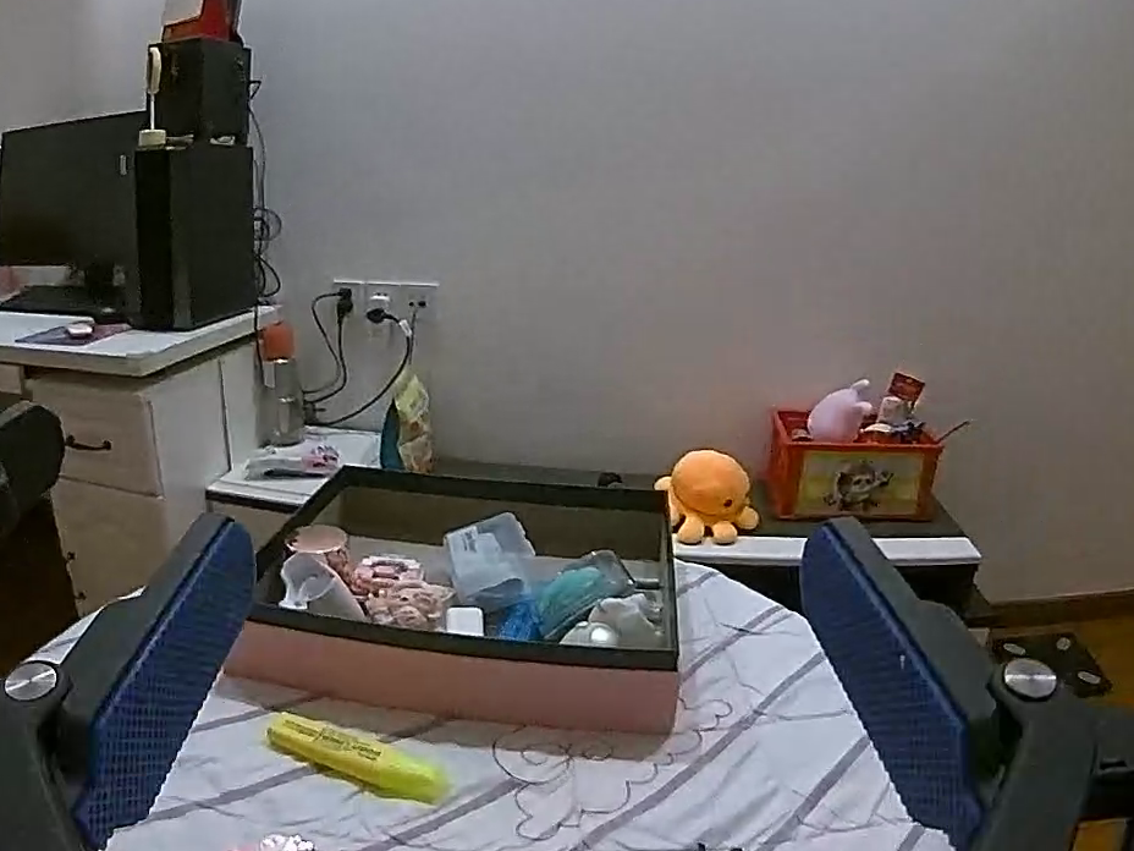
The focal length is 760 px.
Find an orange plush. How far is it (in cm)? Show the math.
Position in the image: (704, 487)
Opposite edges: (691, 451), (725, 543)
Size in pixels = √((725 − 691)² + (543 − 451)²) = 98 px
Actual size ≈ 17.8 cm
Distance from the camera = focal length × actual size ÷ size in pixels = 760 × 17.8 ÷ 98 = 138.0 cm
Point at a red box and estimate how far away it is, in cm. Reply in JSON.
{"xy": [866, 476], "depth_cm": 131.8}
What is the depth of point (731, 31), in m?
1.431
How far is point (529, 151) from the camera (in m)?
1.540
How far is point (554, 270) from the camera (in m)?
1.573
